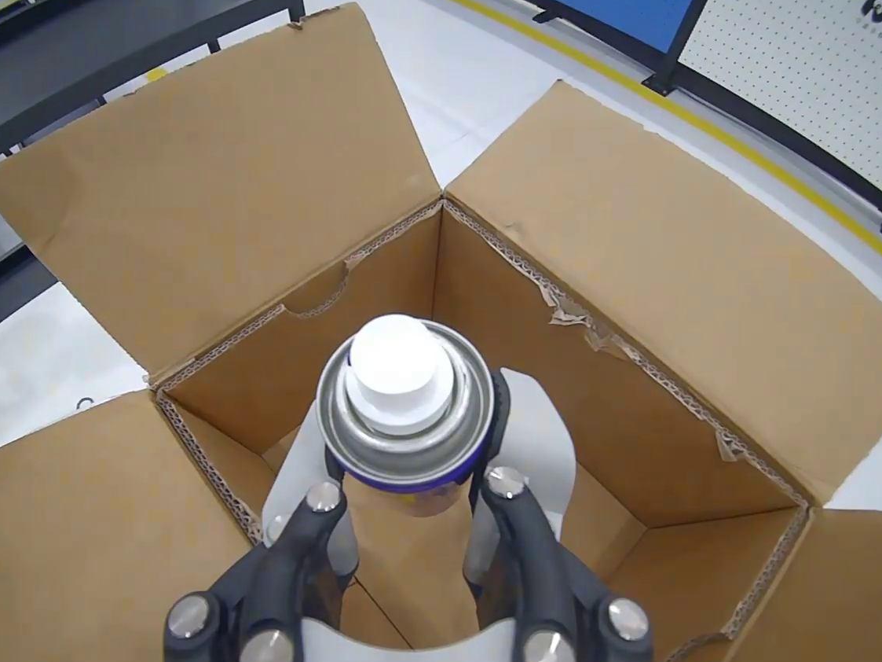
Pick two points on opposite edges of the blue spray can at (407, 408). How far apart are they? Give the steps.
Actual size ≈ 4.3 cm
Endpoints: (357, 479), (460, 335)
Apparent size = √((460 − 357)² + (479 − 335)²) = 177 px
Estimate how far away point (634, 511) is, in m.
0.331
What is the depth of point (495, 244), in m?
0.254
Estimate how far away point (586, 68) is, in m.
1.637
